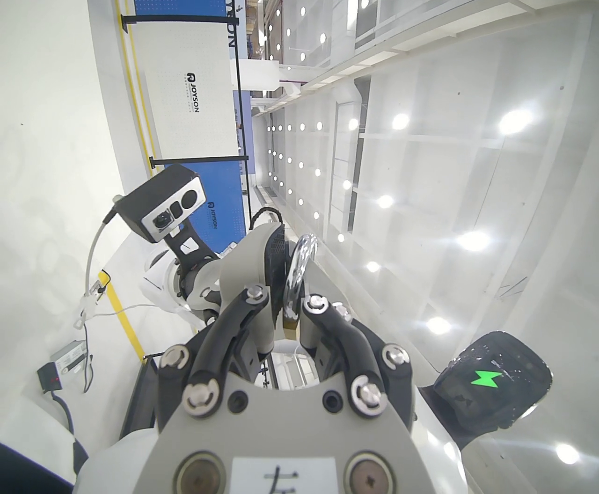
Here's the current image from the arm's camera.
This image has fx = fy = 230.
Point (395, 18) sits 351.9 centimetres from the camera.
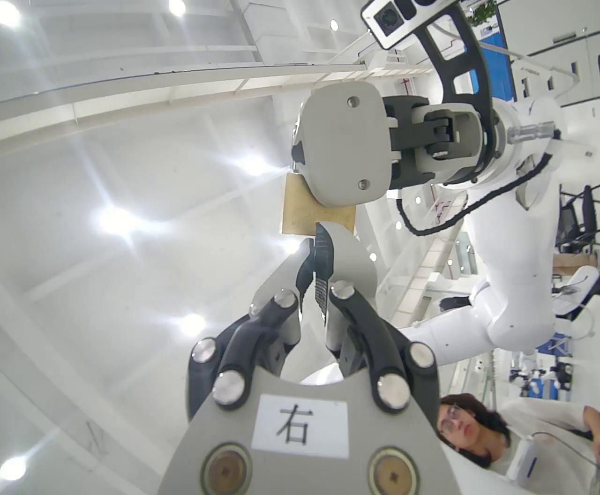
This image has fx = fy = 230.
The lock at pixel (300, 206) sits 12.3 centimetres from the camera.
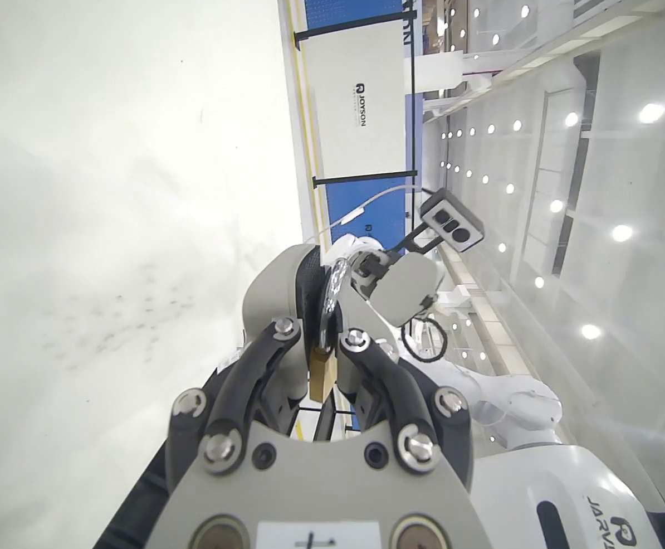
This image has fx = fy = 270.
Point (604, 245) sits 372.3 centimetres from the camera.
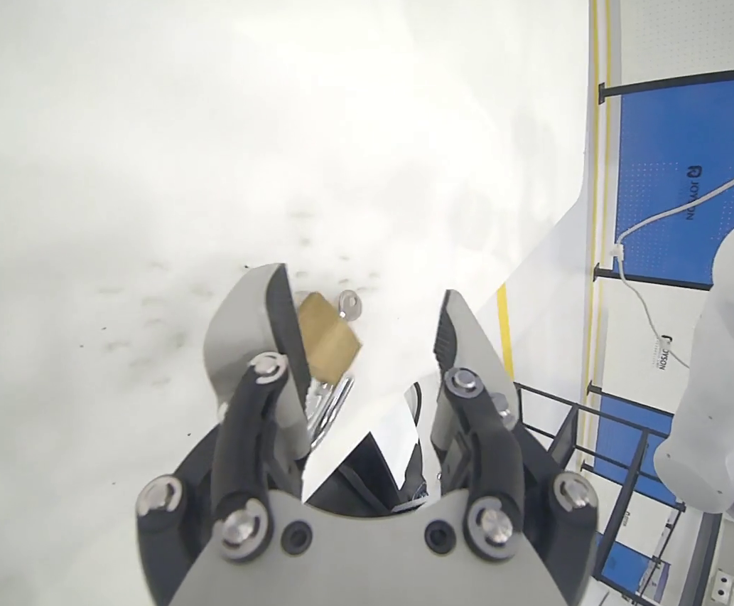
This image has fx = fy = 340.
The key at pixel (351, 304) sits 20.5 centimetres from the camera.
